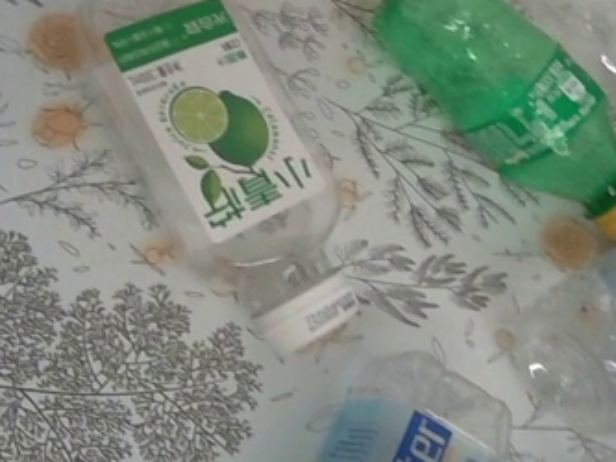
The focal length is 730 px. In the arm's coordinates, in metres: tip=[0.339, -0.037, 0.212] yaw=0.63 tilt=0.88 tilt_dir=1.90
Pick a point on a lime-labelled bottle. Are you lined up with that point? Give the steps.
Lime-labelled bottle: pixel (211, 143)
Where the gripper would land if it went straight down: (149, 438)
Offset right in the image ≈ 0.011 m
Offset up in the image ≈ 0.106 m
Image right, in the arm's axes = (cos(yaw), sin(yaw)) = (cos(0.63), sin(0.63)) = (0.808, 0.589)
Image up, in the arm's axes = (-sin(yaw), cos(yaw)) = (-0.589, 0.808)
Move = offset right × image right + offset up × image up = 0.011 × (0.808, 0.589) + 0.106 × (-0.589, 0.808) = (-0.054, 0.092) m
Target = tip + move = (0.339, -0.037) + (-0.054, 0.092) = (0.285, 0.055) m
Length of the move = √((-0.054)² + 0.092²) = 0.107 m
Lined up (within 0.02 m)? 0.107 ≥ 0.02, so no
